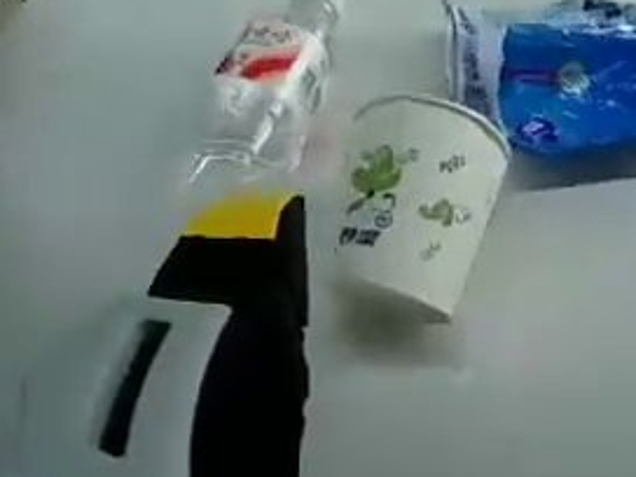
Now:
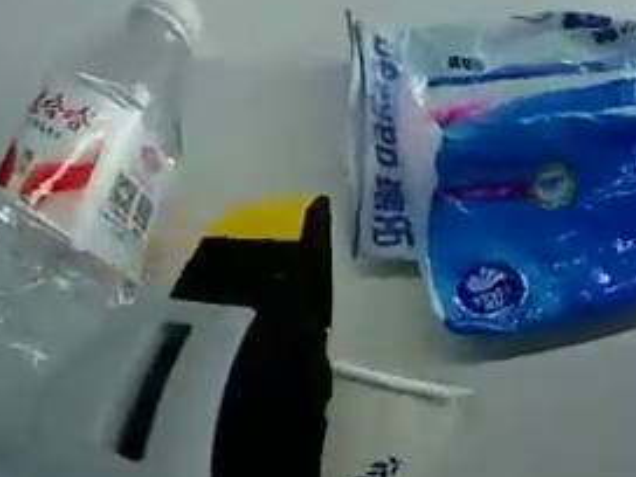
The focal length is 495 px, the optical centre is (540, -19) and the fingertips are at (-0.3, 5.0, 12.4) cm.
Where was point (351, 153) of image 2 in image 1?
[449, 73]
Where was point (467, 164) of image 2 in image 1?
[523, 55]
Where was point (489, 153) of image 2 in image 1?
[534, 52]
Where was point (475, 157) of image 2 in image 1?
[528, 51]
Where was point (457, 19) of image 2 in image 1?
[511, 6]
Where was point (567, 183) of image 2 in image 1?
[581, 75]
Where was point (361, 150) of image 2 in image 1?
[455, 70]
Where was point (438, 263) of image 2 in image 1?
[505, 119]
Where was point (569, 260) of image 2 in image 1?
[584, 120]
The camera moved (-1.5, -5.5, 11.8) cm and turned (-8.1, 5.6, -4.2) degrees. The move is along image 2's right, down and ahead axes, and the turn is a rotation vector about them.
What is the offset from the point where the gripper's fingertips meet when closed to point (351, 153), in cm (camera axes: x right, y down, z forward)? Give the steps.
Match in image 1: (449, 73)
Lens distortion: too large to triangulate
Depth by eye ≈ 16.5 cm
Right of the camera ≈ -7.0 cm
Down from the camera ≈ 6.3 cm
Offset = (right, down, depth) − fingertips = (-7.0, 6.3, 16.5) − (-0.3, 5.0, 12.4) = (-6.7, 1.3, 4.1) cm
Between the fingers? no
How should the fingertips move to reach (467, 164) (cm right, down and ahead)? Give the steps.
Match in image 1: (523, 55)
Lens distortion: small
With the camera's turn undone = (523, 55) rotated by (8.1, -5.6, 4.2) degrees = (472, -18)
Shift in y = -18 − 164 = -182 px
Pixels from centre = -18 − (-19) = 1 px
Depth = (focal length × move down − pixels from centre × move ahead) / shift = (495 × (-5.5) − 1 × 11.8) / (-182) = (-2722.5 − 11.8) / (-182) = -2734.3 / (-182) = 15.0 cm
Right of the camera ≈ -2.4 cm
Down from the camera ≈ 5.9 cm
Offset = (right, down, depth) − fingertips = (-2.4, 5.9, 15.0) − (-0.3, 5.0, 12.4) = (-2.1, 0.9, 2.6) cm
Between the fingers? no
